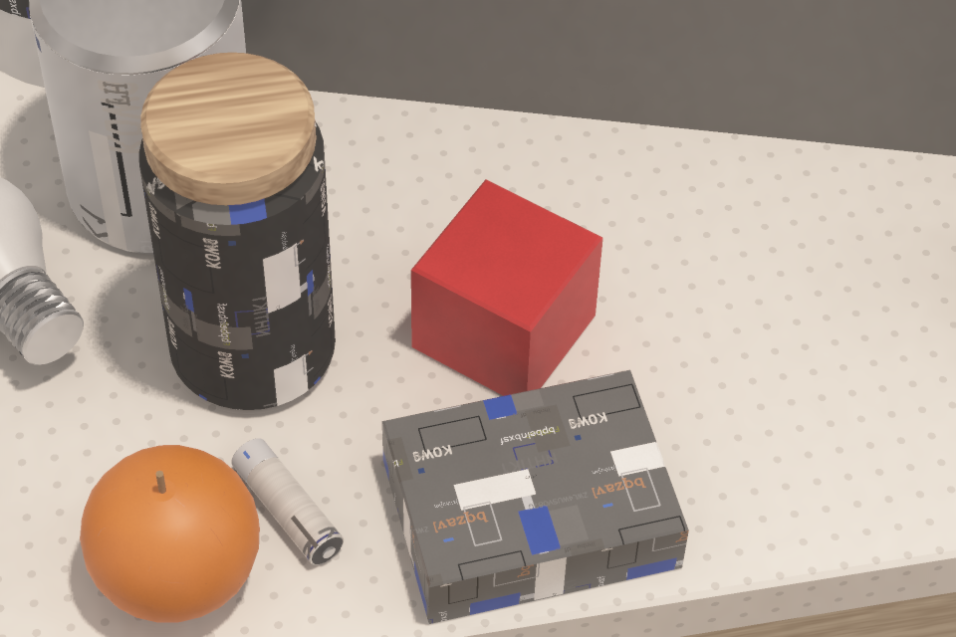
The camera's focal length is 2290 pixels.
which one is more distant the spot at pixel (485, 52) or the spot at pixel (528, 523)
The spot at pixel (485, 52) is deeper.
What's the straight distance from the jar near (239, 229) over to the cube near (505, 291)?
It comes to 0.109 metres.
What's the depth of the box near (532, 496) in this frame?
Roughly 0.781 metres.
